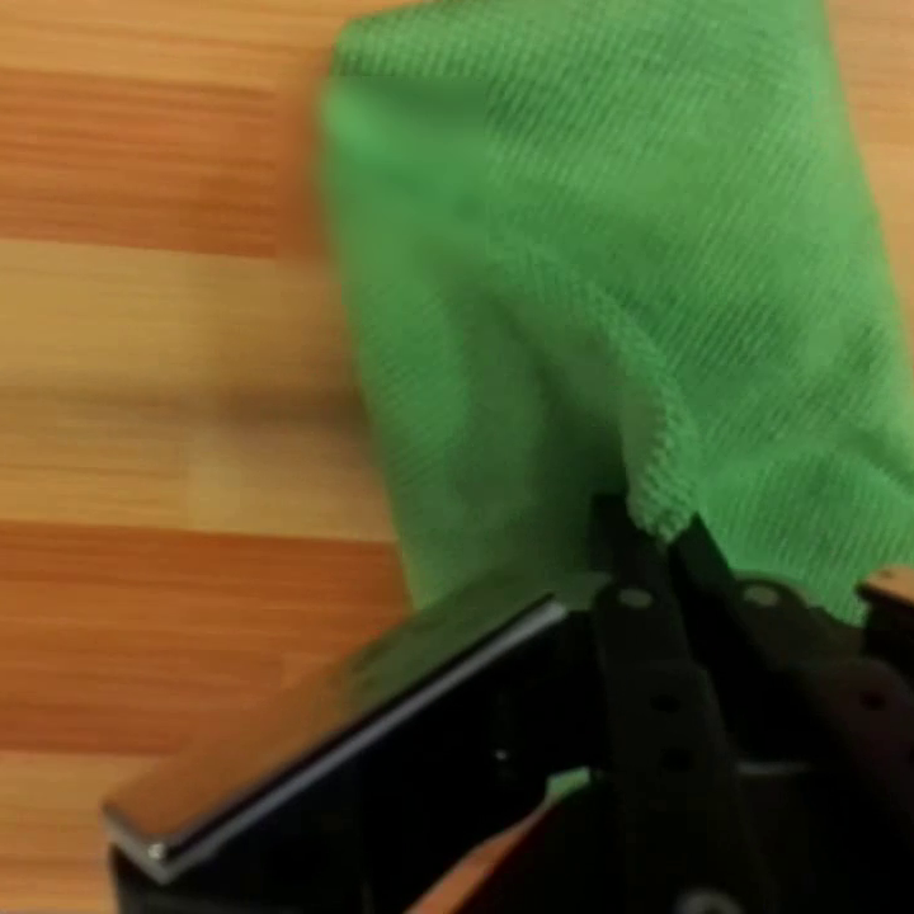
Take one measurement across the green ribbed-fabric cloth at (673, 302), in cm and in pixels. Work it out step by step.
Physical size ≈ 10.2 cm
Opposite edges: (360, 377), (882, 253)
Apparent size = √((882 − 360)² + (377 − 253)²) = 537 px
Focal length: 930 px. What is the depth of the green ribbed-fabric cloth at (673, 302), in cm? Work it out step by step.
Depth = focal length × physical size ÷ apparent size = 930 × 10.2 ÷ 537 = 17.7 cm
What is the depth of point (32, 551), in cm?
20.8
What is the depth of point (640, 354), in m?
0.16
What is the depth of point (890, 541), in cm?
18.3
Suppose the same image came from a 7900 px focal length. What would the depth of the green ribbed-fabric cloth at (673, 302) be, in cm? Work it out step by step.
Depth = focal length × physical size ÷ apparent size = 7900 × 10.2 ÷ 537 = 150.1 cm
